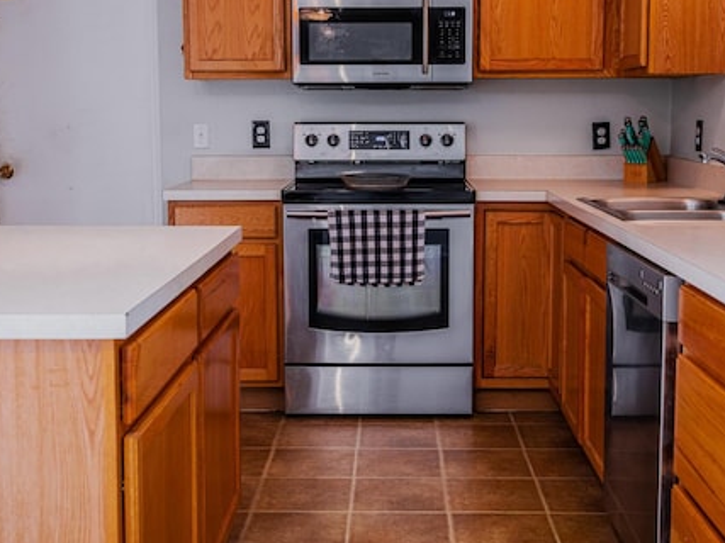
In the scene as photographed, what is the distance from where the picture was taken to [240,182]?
14.2 feet

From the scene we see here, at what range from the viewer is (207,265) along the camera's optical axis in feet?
7.29

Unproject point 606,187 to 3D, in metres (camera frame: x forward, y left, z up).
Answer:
(4.00, -1.00, 0.35)

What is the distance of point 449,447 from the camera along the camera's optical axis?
11.9ft

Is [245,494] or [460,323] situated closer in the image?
[245,494]

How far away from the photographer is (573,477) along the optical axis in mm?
3299

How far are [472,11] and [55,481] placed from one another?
9.67 ft

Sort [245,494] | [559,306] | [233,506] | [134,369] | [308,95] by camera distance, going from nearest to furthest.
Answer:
1. [134,369]
2. [233,506]
3. [245,494]
4. [559,306]
5. [308,95]

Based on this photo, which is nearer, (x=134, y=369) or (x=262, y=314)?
(x=134, y=369)

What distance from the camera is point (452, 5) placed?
399 cm

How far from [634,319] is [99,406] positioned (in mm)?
1407

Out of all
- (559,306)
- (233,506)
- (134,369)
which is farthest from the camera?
(559,306)

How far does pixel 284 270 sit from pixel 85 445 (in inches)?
91.3

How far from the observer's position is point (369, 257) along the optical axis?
3749 mm

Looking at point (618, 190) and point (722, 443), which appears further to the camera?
point (618, 190)

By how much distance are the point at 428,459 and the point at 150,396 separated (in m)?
1.91

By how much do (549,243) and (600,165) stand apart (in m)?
0.78

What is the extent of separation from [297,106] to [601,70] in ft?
4.46

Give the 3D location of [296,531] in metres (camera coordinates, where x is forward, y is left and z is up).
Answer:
(2.89, 0.19, -0.76)

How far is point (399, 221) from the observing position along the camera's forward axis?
147 inches

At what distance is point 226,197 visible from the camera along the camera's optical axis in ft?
12.8

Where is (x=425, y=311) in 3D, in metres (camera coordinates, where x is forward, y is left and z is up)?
(3.87, -0.25, -0.16)

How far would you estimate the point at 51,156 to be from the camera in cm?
475
